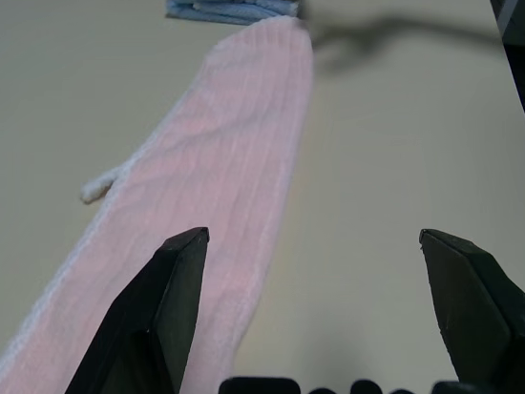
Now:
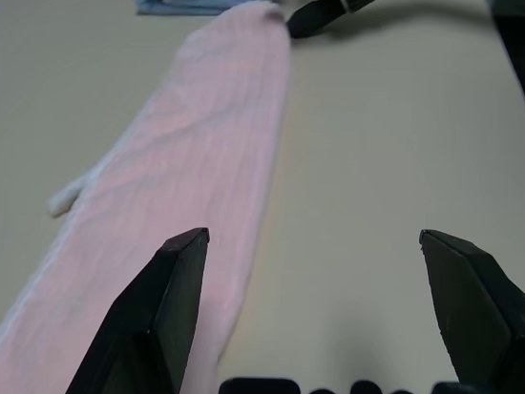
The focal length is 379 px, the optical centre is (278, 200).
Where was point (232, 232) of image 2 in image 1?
[255, 231]
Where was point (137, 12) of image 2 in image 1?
[167, 15]
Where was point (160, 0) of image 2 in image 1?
[191, 5]
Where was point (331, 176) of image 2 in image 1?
[348, 187]
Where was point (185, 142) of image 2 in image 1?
[212, 144]
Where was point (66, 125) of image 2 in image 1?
[99, 118]
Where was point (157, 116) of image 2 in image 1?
[185, 117]
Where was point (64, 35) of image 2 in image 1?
[97, 32]
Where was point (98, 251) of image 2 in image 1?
[130, 238]
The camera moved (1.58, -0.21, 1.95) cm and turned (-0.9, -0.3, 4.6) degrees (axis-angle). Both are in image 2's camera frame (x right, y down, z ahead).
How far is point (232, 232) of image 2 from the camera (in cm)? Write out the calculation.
In image 1: (255, 231)
Lens distortion: small
Corrected for the turn = (255, 231) rotated by (0.9, 0.3, -4.6) degrees = (259, 227)
Disparity in x = 259 - 232 = 27 px
Pixels from centre = 259 - 278 = -19 px
Depth = (focal length × move right - pixels from centre × move ahead) / disparity = (379 × 1.58 - (-19) × 1.95) / 27 = (598.82 - (-37.05)) / 27 = 635.87 / 27 = 23.6 cm
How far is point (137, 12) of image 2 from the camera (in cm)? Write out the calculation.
In image 1: (167, 15)
Lens distortion: small
Corrected for the turn = (167, 15) rotated by (0.9, 0.3, -4.6) degrees = (154, 17)
Disparity in x = 154 - 137 = 17 px
Pixels from centre = 154 - 278 = -124 px
Depth = (focal length × move right - pixels from centre × move ahead) / disparity = (379 × 1.58 - (-124) × 1.95) / 17 = (598.82 - (-241.8)) / 17 = 840.62 / 17 = 49.4 cm
